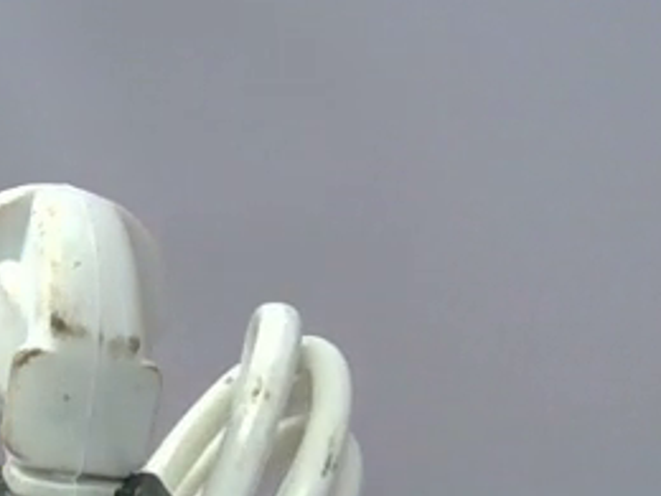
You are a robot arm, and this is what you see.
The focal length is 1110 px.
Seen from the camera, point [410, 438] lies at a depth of 742 mm.
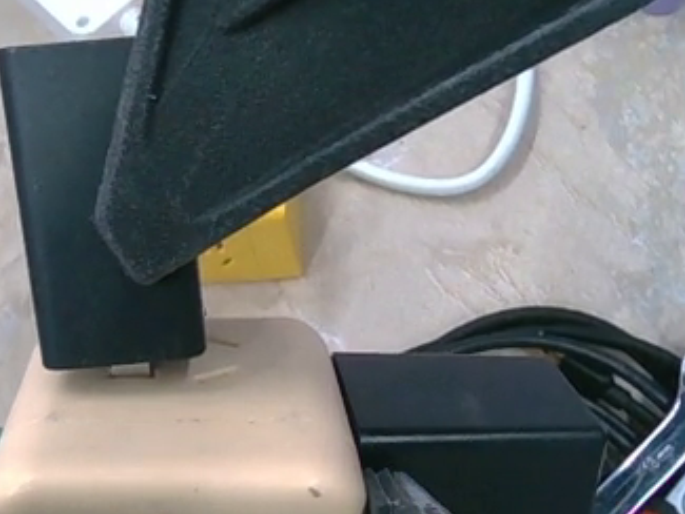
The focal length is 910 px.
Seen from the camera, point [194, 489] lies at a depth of 122 mm.
